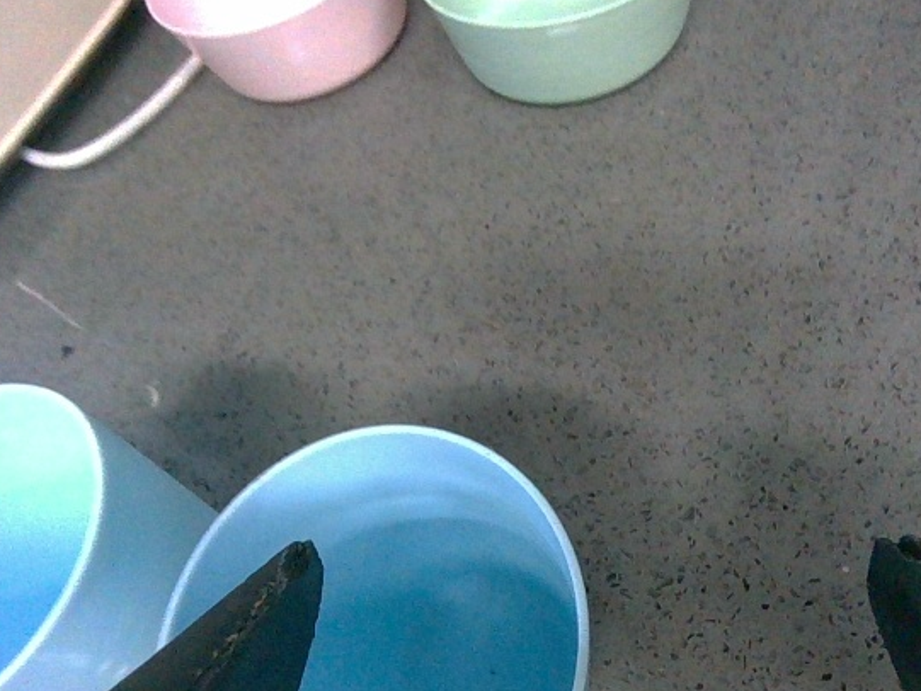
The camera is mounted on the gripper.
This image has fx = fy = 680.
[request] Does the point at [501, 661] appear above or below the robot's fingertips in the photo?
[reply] Below
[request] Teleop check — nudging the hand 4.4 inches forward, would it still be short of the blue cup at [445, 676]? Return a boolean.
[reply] False
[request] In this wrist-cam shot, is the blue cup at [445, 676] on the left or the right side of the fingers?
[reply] left
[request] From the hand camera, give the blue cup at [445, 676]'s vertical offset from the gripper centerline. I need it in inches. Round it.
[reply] down: 4
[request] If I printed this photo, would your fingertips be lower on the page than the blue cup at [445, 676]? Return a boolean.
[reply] False
